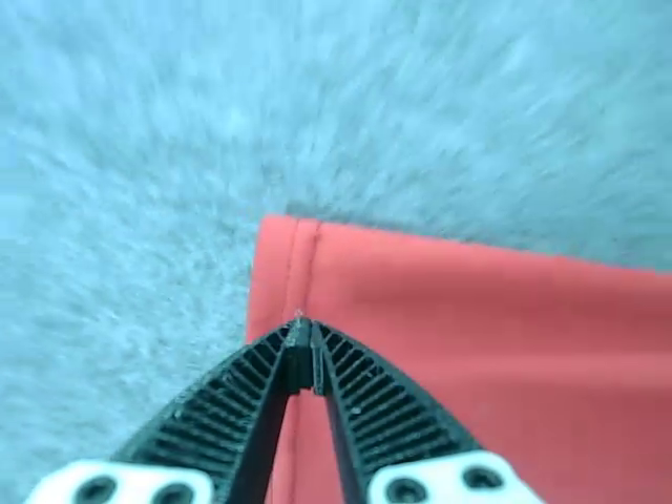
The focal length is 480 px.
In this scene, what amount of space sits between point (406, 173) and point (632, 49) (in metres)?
0.072

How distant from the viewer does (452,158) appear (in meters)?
0.147

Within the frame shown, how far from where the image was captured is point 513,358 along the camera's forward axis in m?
0.142

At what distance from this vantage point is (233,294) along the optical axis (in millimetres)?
161

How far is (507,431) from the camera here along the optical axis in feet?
0.471

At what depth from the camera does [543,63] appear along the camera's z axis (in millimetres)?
141

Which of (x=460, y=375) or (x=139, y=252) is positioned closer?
(x=460, y=375)

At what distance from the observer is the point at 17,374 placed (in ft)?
0.577

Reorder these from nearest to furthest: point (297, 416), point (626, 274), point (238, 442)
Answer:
point (238, 442)
point (626, 274)
point (297, 416)

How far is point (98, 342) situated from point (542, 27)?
17.7 cm

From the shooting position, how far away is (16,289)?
173 mm

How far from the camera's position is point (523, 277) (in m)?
0.136

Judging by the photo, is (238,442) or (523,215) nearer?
(238,442)

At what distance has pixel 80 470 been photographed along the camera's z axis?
0.074 meters

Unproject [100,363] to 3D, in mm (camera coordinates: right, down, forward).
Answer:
(-80, 41, 170)

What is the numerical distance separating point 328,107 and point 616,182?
89 mm

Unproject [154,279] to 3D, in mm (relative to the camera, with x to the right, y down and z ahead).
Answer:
(-59, 11, 165)

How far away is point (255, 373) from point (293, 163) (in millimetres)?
74

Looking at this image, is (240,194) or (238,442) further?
(240,194)

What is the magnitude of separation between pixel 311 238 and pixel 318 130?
0.036 m

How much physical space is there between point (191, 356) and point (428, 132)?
108 mm

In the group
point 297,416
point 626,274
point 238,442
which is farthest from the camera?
point 297,416

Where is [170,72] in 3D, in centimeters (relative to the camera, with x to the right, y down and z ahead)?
(-5.1, -5.7, 15.8)
